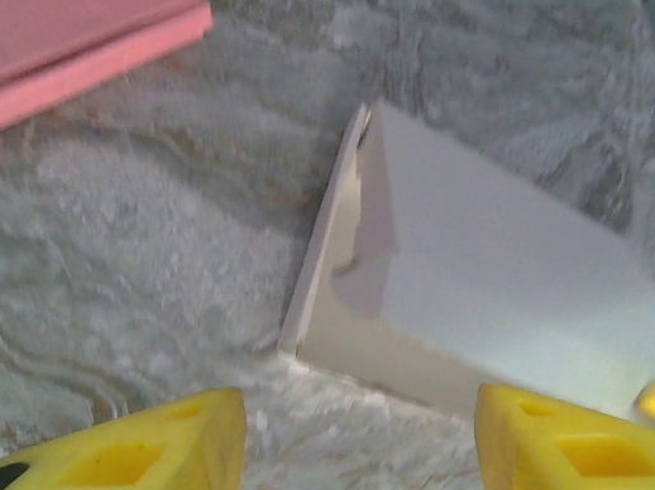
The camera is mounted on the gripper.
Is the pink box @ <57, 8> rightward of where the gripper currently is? No.
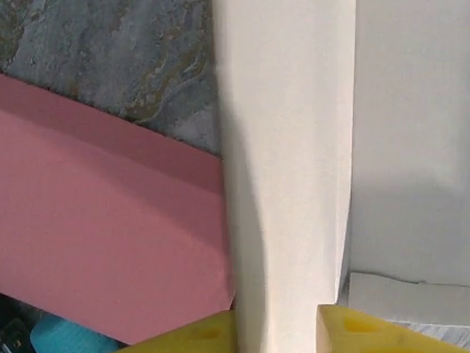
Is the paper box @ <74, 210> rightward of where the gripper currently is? No.
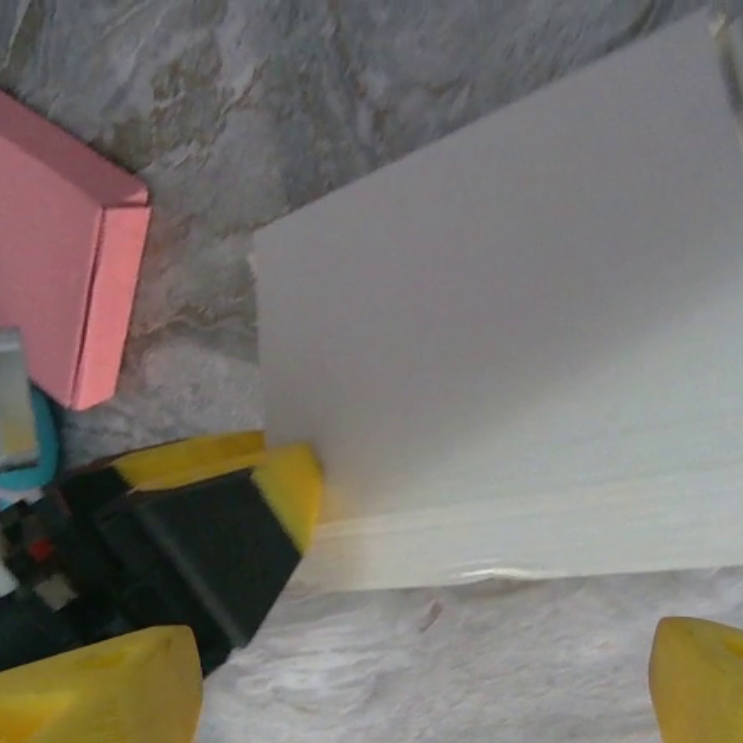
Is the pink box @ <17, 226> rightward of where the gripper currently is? No.
